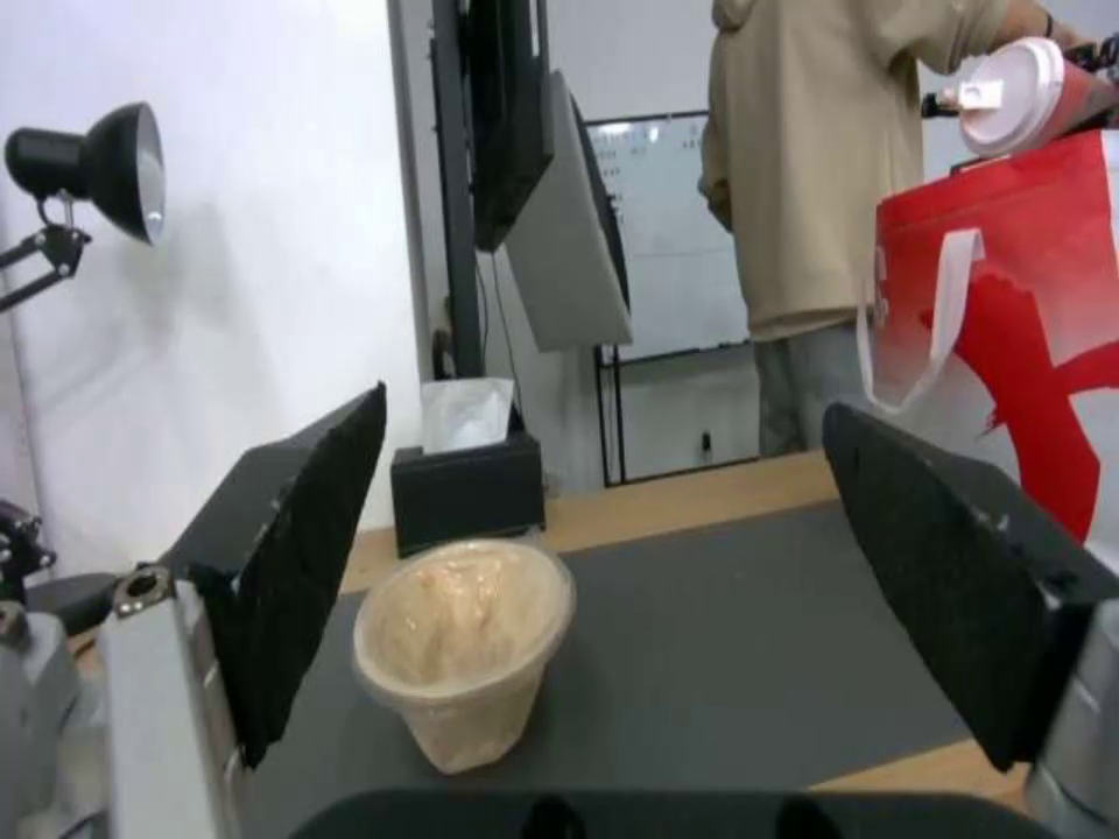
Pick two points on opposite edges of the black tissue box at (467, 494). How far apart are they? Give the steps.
Real size ≈ 19.7 cm
Edge pixels: (394, 504), (542, 484)
Size in the image = √((542 − 394)² + (504 − 484)²) = 149 px
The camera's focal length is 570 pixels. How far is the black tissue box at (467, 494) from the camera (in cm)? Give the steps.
Depth = focal length × real size / size in the image = 570 × 19.7 / 149 = 75.4 cm
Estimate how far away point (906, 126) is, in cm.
118.1
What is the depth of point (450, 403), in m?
0.80
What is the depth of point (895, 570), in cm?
10.2
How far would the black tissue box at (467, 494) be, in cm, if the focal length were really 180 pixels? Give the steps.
Depth = focal length × real size / size in the image = 180 × 19.7 / 149 = 23.8 cm
